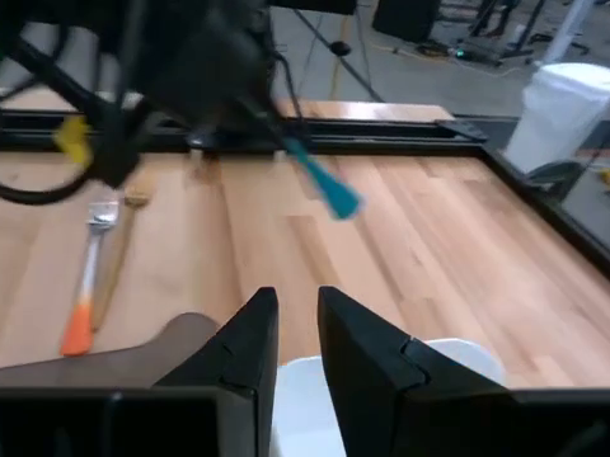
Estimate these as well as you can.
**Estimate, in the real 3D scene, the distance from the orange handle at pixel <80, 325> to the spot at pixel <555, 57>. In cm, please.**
485.0 cm

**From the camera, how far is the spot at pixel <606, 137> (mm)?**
3063 mm

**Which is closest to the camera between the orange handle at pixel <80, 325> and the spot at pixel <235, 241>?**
the orange handle at pixel <80, 325>

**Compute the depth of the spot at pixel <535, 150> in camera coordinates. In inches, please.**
84.2 in

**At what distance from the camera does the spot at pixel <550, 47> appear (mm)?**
4113 mm

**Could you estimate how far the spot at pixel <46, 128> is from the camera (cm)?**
48.5 cm

